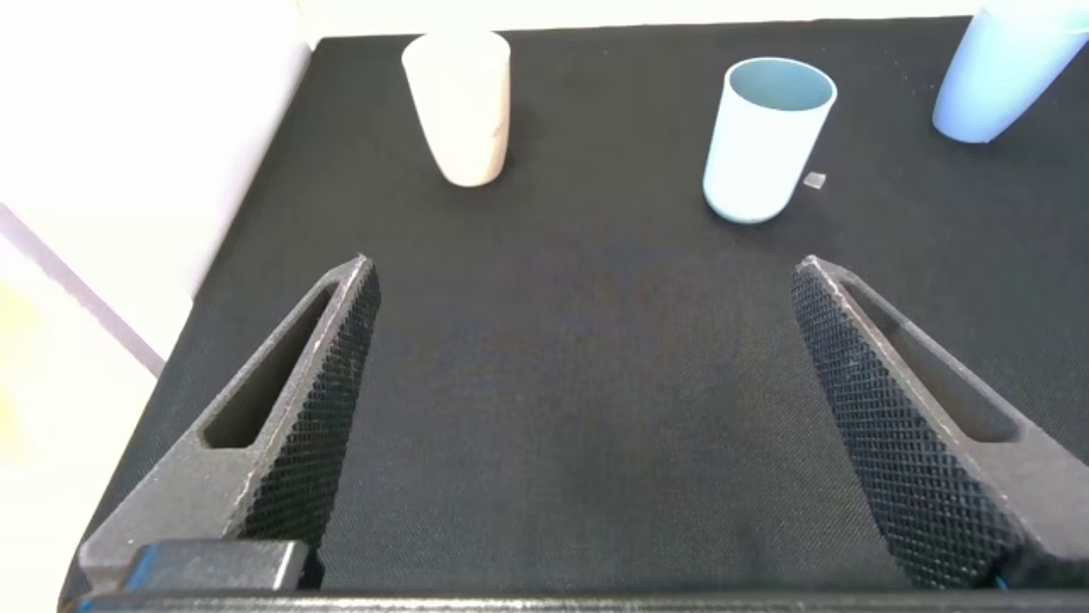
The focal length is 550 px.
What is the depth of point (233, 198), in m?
0.467
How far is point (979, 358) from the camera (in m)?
0.335
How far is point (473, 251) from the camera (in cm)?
41.3
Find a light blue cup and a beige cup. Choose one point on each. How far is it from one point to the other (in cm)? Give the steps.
Light blue cup: pixel (1026, 34), depth ~ 39.7 cm
Beige cup: pixel (448, 92), depth ~ 38.6 cm
Offset across the image ~ 42.2 cm
Depth offset = 39.7 - 38.6 = 1.1 cm
Distance = sqrt(offset across the image**2 + depth offset**2) = sqrt(42.2**2 + 1.1**2) = 42.2 cm
